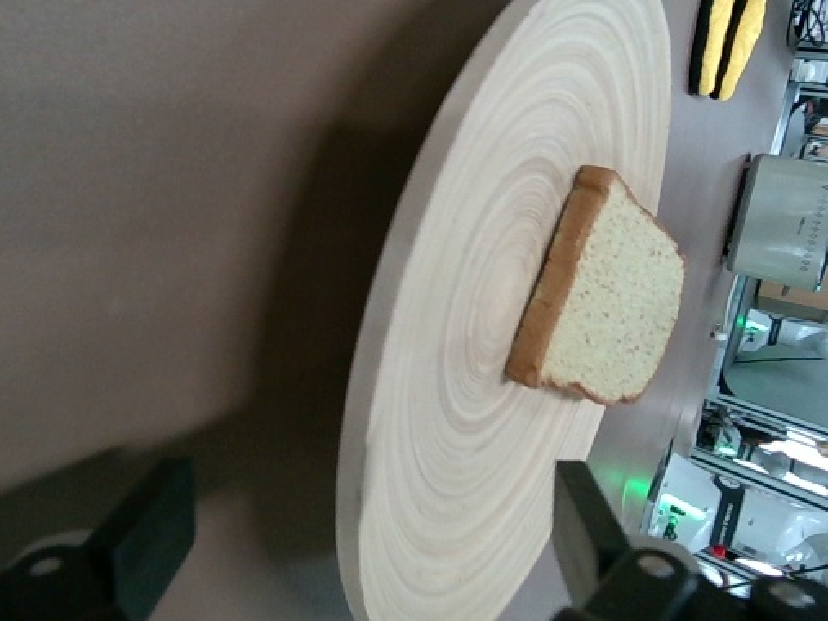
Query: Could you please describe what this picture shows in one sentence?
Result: A slice of bread lies on a round, pale board with a ring pattern, with dark gripper fingers at the edge of the view and a silvery appliance, a yellow-and-black item and robotic equipment in the background.
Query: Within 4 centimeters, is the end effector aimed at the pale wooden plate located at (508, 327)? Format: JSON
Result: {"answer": false}
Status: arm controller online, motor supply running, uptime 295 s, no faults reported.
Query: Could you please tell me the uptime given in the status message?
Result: 295 s
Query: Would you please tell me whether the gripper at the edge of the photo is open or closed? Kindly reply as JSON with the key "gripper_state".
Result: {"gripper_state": "open"}
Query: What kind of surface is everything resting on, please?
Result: A plain greyish-brown tabletop
